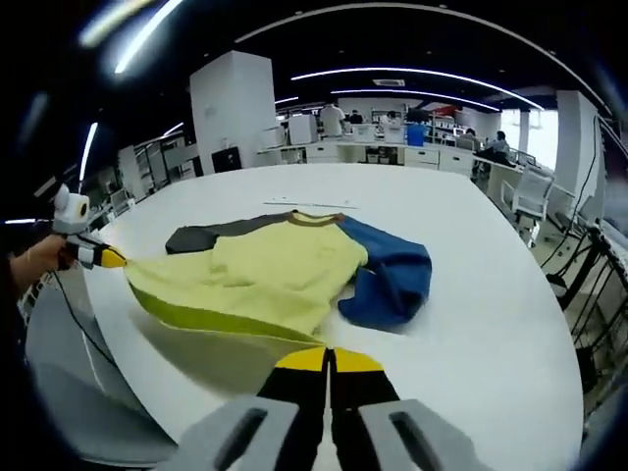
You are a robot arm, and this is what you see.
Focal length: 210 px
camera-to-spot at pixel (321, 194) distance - 61.3cm
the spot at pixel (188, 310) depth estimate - 17.5cm
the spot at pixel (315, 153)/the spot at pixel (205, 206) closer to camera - the spot at pixel (205, 206)
